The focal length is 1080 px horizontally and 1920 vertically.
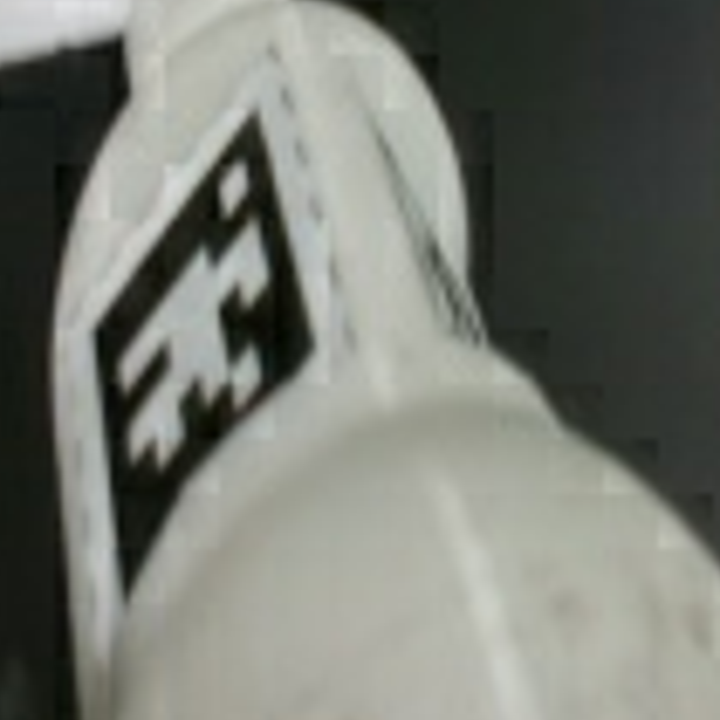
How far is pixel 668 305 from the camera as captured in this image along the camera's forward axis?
0.765ft

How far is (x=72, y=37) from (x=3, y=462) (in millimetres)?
57

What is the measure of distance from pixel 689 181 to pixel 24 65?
0.151m

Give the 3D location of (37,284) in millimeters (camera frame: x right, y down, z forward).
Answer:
(-70, -9, 239)

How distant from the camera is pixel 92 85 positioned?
0.247m

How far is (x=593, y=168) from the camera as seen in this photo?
240mm

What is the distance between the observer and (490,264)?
0.236 metres

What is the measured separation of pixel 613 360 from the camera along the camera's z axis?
231 mm

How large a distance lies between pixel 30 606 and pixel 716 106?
0.525ft

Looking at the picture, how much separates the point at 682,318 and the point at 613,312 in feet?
0.048

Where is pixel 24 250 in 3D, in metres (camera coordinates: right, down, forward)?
(-0.074, -0.014, 0.240)

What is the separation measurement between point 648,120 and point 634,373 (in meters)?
0.034

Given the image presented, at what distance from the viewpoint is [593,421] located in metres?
0.229

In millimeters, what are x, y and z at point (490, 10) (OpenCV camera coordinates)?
(30, -46, 248)

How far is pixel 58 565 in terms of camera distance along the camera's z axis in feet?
0.747

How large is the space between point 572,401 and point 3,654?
0.120 m

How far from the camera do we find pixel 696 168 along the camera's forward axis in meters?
0.239

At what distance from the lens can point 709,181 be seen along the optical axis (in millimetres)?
238
